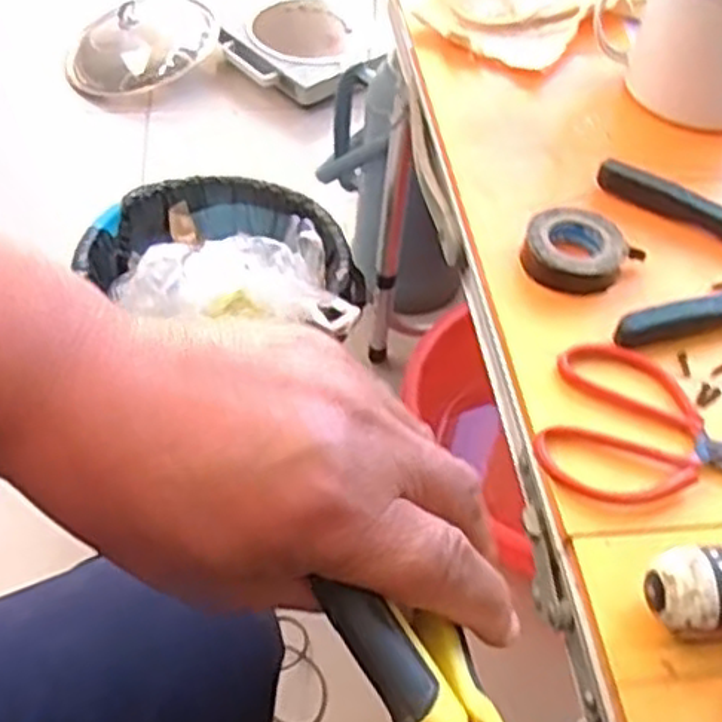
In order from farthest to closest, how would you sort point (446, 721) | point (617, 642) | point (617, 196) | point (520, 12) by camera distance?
point (520, 12), point (617, 196), point (617, 642), point (446, 721)

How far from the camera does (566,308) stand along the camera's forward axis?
1.570 feet

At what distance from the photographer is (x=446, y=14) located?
2.154 feet

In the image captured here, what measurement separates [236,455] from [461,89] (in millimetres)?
458

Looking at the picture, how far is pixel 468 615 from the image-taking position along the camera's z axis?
0.24m

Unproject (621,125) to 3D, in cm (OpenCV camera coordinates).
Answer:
(17.7, -16.0, 59.0)

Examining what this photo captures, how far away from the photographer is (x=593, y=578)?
1.223ft

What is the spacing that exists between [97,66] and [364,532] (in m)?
1.45

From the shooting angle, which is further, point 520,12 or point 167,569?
point 520,12

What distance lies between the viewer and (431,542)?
231mm

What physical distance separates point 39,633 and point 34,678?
0.082ft

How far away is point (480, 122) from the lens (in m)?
0.59

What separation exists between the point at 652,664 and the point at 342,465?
19.7cm

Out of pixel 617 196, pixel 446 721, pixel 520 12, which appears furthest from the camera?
pixel 520 12

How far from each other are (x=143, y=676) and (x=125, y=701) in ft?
0.04

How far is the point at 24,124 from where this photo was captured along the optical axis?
1.47m

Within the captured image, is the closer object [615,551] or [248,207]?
[615,551]

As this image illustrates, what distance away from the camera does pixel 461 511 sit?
25.5cm

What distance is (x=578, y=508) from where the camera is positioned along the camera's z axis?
389 mm

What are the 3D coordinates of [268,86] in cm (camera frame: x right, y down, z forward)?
(-15.7, -46.1, 144.2)

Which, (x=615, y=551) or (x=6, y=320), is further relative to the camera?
(x=615, y=551)

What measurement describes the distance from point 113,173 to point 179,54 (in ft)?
0.77

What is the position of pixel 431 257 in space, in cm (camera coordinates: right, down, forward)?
(9.0, -13.2, 111.0)
